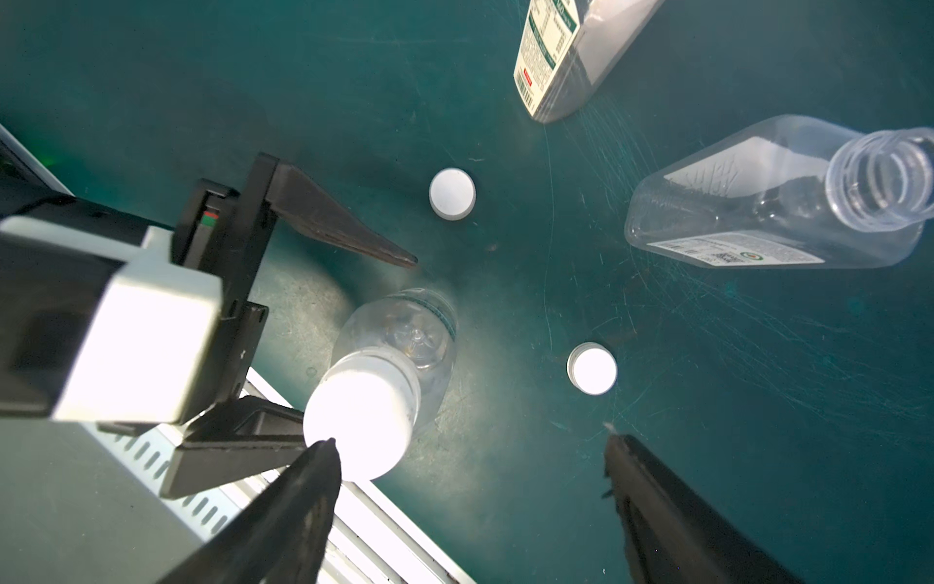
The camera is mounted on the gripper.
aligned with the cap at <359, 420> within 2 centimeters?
no
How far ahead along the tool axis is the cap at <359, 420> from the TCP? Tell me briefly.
About 1.4 centimeters along the axis.
